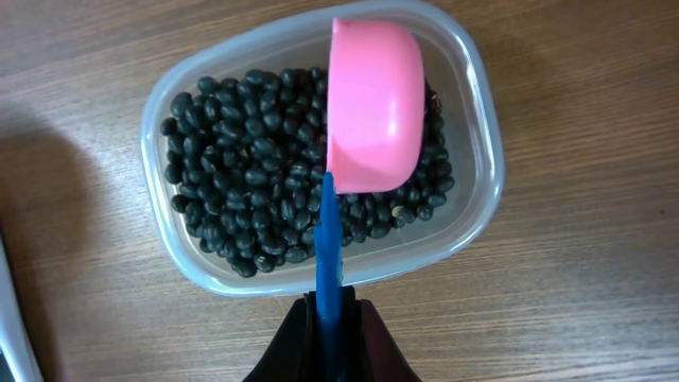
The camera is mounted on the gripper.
Prompt: Tell me the distance from the camera to point (x=591, y=314). Answer in centimetres. Tell me briefly.
Response: From the lens, point (x=591, y=314) is about 20.9 cm away.

Prompt: Of the two, point (x=293, y=71) and point (x=559, y=51), which is closest to the camera? Answer in a sentence.
Response: Weighing point (x=293, y=71) against point (x=559, y=51) for camera distance, the nearer is point (x=293, y=71).

Prompt: Is point (x=314, y=315) further back in the scene than point (x=674, y=238)? Return a boolean.
Response: false

Prompt: Quick check: how far is point (x=674, y=238) from point (x=559, y=51), in centimetres? Answer in a sentence.
Response: The actual distance between point (x=674, y=238) and point (x=559, y=51) is close to 12.9 cm.

Prompt: camera to point (x=613, y=297) longer than camera to point (x=171, y=231)? Return a boolean.
Response: true

Prompt: Calculate the distance from point (x=314, y=315) to point (x=293, y=71). Answer in centimetres. Answer in a sentence.
Response: Measured in 3D, the distance from point (x=314, y=315) to point (x=293, y=71) is 12.8 cm.

